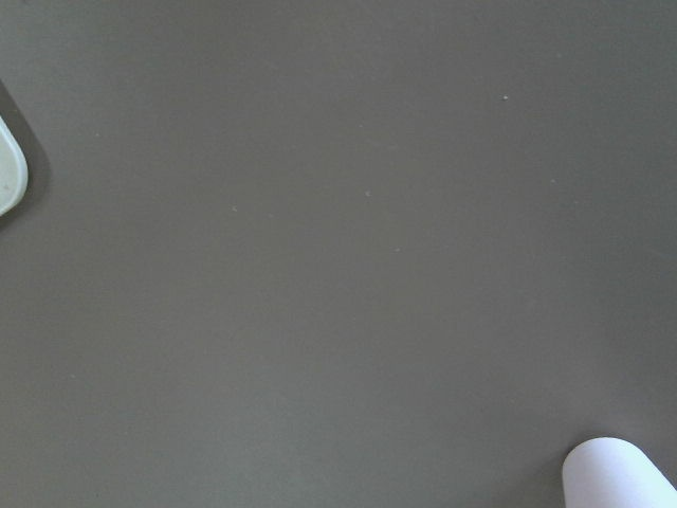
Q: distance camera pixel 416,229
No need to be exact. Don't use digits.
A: Thirty-three centimetres
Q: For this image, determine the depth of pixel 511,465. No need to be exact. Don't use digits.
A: Thirty-six centimetres
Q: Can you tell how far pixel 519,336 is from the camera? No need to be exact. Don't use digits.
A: Thirty-three centimetres
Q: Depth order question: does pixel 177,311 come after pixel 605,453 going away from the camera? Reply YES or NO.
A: YES
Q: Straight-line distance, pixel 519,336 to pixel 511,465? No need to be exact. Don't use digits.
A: Ten centimetres
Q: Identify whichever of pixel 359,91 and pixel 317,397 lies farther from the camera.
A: Pixel 317,397
